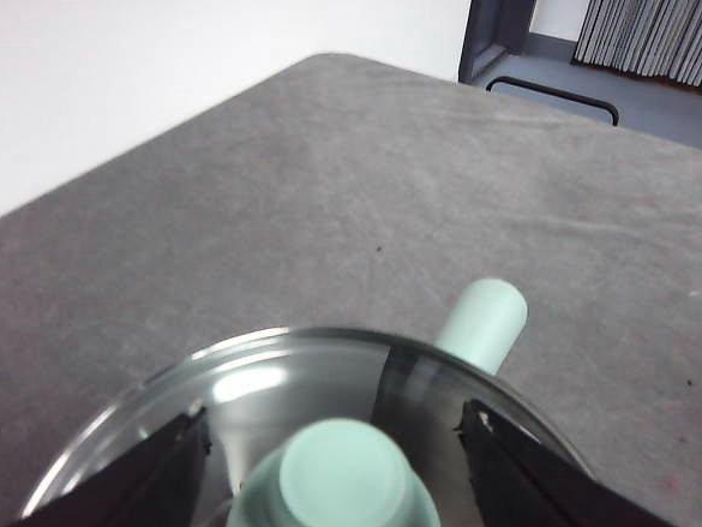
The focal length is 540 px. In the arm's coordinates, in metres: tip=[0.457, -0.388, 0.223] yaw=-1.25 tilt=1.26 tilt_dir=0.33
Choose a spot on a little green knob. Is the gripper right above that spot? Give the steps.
Little green knob: at (342, 484)
Spot straight below the gripper: (341, 419)
Error right in the picture ~ 0.000 m
Error up in the picture ~ -0.017 m
Picture right, in the arm's axes = (cos(yaw), sin(yaw)) = (cos(-1.25), sin(-1.25)) = (0.315, -0.949)
Picture up, in the arm's axes = (-sin(yaw), cos(yaw)) = (0.949, 0.315)
Move = error right * picture right + error up * picture up = 0.000 * (0.315, -0.949) + (-0.017) * (0.949, 0.315) = (-0.016, -0.005) m
Target = tip + move = (0.457, -0.388) + (-0.016, -0.005) = (0.441, -0.393) m
Length of the move = sqrt((-0.016)**2 + (-0.005)**2) = 0.017 m
Lined up (within 0.02 m)? 0.017 < 0.02, so yes
